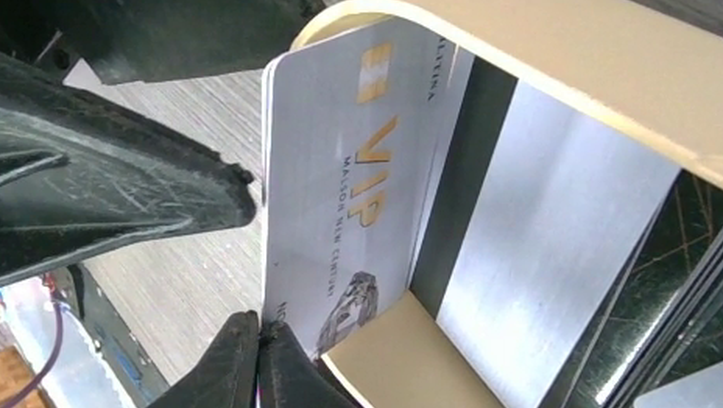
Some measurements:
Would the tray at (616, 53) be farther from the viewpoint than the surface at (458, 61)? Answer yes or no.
No.

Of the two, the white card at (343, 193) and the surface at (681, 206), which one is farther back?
white card at (343, 193)

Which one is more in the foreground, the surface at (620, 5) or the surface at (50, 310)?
surface at (620, 5)

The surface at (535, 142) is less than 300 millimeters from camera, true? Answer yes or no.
Yes.

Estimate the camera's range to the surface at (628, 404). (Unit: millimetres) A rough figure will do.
138

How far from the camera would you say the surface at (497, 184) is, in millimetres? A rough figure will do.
145

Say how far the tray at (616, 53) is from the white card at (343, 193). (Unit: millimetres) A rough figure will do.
58

